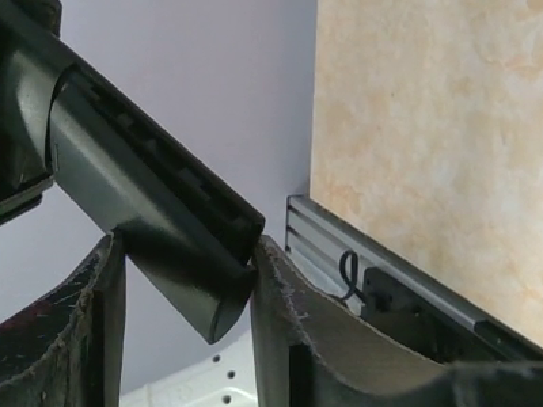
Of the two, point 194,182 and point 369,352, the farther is point 194,182.
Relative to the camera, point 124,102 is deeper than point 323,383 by 2.8 inches.
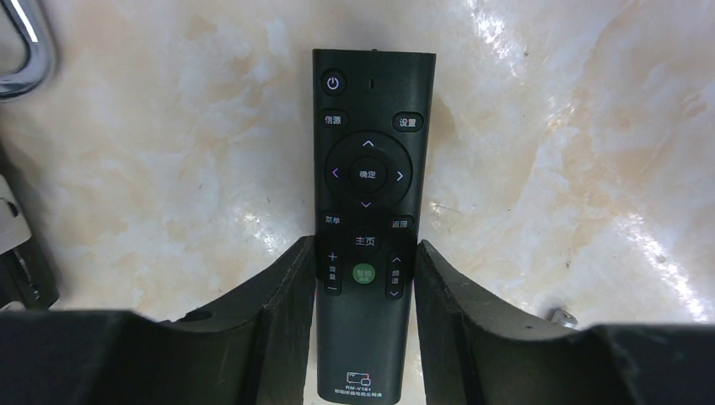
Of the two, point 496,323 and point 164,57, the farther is point 164,57.
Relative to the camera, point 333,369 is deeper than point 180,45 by 1.1 inches.
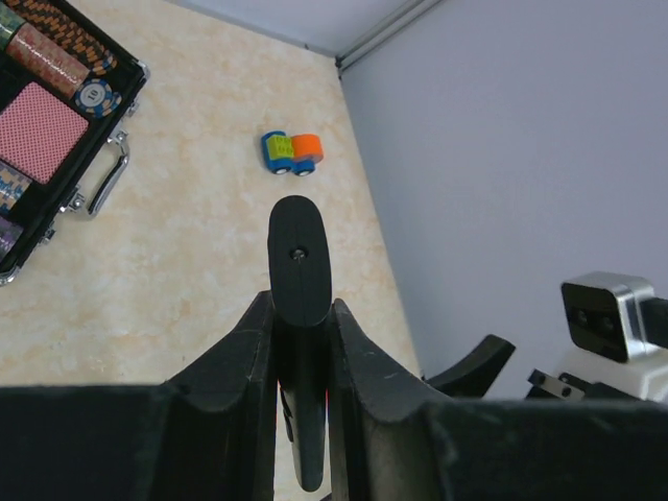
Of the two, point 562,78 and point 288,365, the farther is point 562,78.
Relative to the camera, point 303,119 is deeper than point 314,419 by 24.9 inches.
